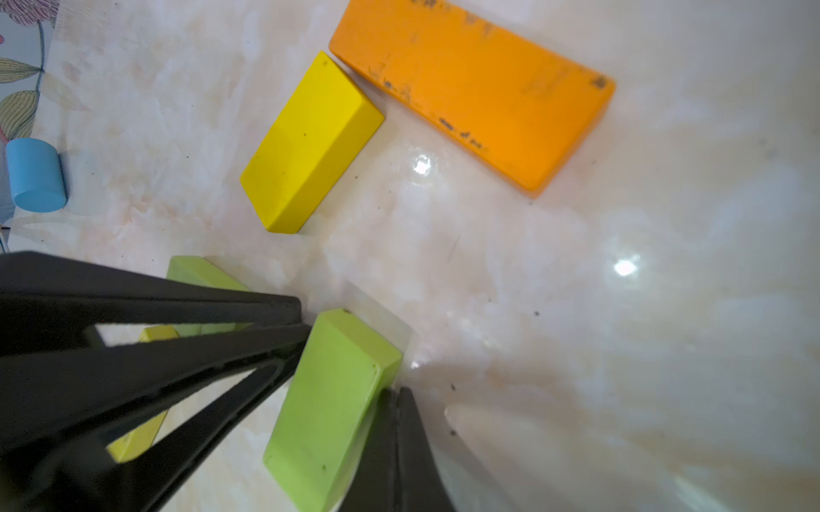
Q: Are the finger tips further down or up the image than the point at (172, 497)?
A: In the image, the finger tips appear further up.
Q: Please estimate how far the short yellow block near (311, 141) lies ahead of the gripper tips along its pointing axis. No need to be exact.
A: 0.05 m forward.
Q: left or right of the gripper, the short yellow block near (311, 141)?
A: The short yellow block near (311, 141)? left.
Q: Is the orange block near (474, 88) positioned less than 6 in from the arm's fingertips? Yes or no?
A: yes
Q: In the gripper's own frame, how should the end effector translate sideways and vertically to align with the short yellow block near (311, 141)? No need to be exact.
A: It's 0.03 m left and 0.07 m up in the gripper's frame.
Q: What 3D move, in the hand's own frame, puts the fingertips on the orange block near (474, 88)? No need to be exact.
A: Using the gripper's own axes, the move from the fingertips to the orange block near (474, 88) is 0.02 m right, 0.09 m up and 0.03 m forward.
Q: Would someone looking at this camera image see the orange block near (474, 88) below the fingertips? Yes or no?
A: No.
